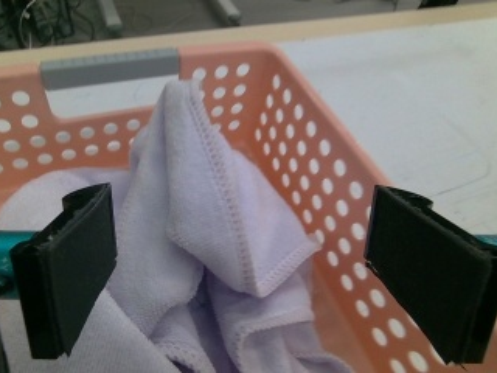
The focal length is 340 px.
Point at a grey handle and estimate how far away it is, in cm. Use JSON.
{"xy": [111, 66], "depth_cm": 19.1}
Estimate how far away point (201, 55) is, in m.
0.200
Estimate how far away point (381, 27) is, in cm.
44.7
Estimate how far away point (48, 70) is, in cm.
19.1
